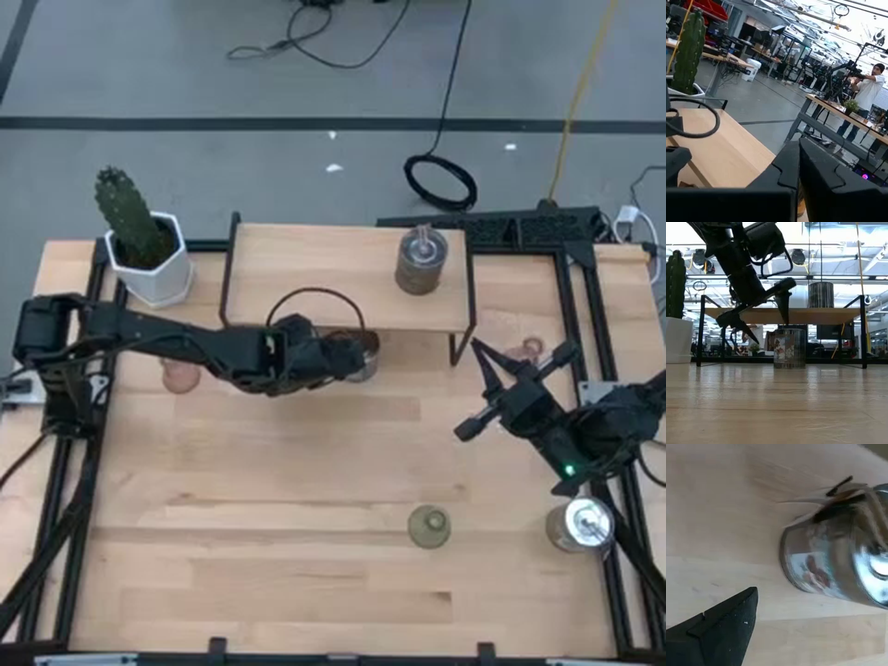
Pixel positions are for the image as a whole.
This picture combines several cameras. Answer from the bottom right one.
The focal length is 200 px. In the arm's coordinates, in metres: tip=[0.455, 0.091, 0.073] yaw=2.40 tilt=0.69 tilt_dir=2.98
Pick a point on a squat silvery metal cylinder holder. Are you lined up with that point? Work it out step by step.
Squat silvery metal cylinder holder: at (855, 546)
Spot straight below the gripper: (768, 580)
Gap right in the picture: about 0.011 m
Gap up in the picture: about 0.025 m
Picture right, in the arm's axes = (cos(yaw), sin(yaw)) = (cos(2.40), sin(2.40)) = (-0.737, 0.675)
Picture up, in the arm's axes = (-sin(yaw), cos(yaw)) = (-0.675, -0.737)
Move = gap right * picture right + gap up * picture up = 0.011 * (-0.737, 0.675) + 0.025 * (-0.675, -0.737) = (-0.025, -0.011) m
Target = tip + move = (0.455, 0.091) + (-0.025, -0.011) = (0.430, 0.080) m
Distance to move = sqrt((-0.025)^2 + (-0.011)^2) = 0.027 m
Lined up (within 0.02 m)? 0.027 >= 0.02, so no
